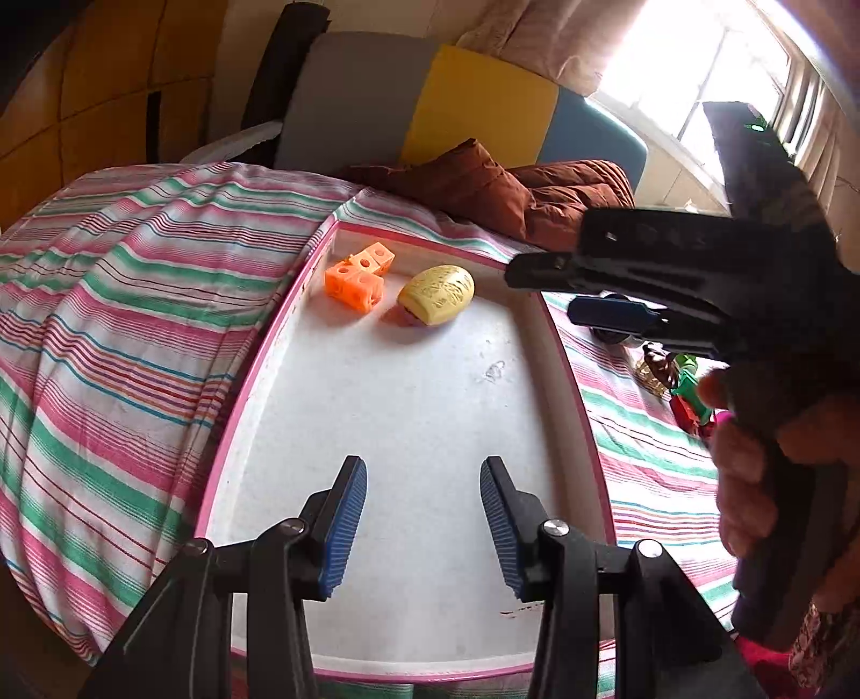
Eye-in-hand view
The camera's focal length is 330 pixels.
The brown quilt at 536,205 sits 42.8 cm from the camera.
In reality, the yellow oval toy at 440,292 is 4.1 cm wide.
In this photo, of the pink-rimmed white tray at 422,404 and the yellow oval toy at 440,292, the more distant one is the yellow oval toy.
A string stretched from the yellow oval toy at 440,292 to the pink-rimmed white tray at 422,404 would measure 8.4 cm.
